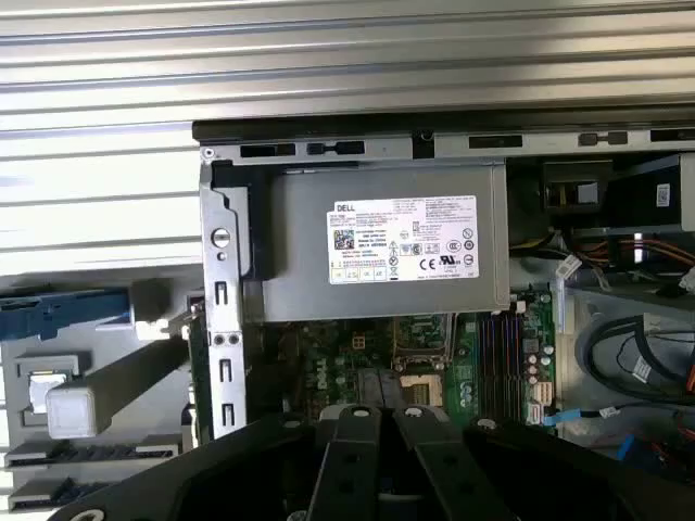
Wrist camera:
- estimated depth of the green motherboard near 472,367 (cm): 37.2
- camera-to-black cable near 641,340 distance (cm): 35.8
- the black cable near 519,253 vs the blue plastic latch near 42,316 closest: blue plastic latch
